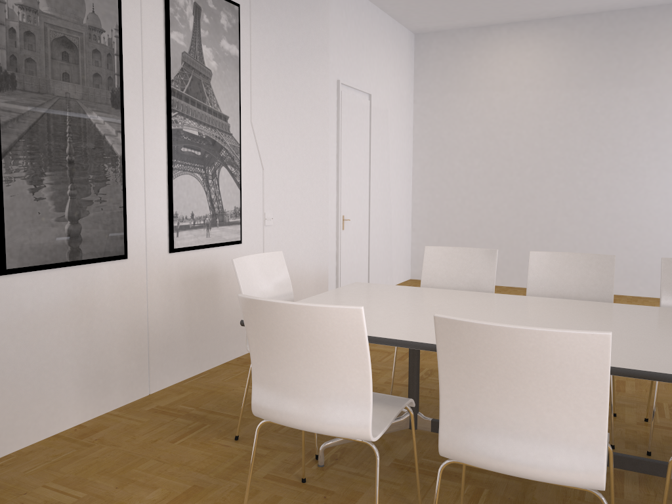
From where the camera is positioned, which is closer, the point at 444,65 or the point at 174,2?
the point at 174,2

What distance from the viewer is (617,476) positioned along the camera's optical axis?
2.64 meters

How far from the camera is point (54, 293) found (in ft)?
9.90

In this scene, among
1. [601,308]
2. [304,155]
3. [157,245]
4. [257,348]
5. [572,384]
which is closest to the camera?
[572,384]

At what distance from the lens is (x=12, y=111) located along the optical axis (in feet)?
9.04

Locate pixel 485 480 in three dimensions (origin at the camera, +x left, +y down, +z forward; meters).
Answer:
(-0.67, 1.07, 2.60)

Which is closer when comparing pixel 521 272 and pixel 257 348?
pixel 257 348

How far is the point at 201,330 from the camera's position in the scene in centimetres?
409

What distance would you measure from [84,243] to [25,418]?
0.92 m

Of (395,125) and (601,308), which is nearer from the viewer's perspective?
(601,308)

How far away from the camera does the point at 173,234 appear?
12.4ft

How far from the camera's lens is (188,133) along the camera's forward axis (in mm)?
3855

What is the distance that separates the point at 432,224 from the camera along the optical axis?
833 centimetres

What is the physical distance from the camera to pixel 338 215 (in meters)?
6.26

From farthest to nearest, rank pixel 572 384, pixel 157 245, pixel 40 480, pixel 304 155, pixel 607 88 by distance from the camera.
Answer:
pixel 607 88
pixel 304 155
pixel 157 245
pixel 40 480
pixel 572 384

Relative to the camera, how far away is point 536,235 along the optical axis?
25.3ft

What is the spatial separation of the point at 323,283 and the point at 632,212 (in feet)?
13.5

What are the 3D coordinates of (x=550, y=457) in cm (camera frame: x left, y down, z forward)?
(-60, 61, 164)

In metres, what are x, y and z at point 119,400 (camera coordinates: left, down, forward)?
(1.28, 0.95, 3.45)

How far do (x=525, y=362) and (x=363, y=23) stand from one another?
5815 mm

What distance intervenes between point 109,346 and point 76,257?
0.59 metres

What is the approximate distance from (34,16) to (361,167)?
14.1 feet

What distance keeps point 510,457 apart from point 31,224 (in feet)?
7.99
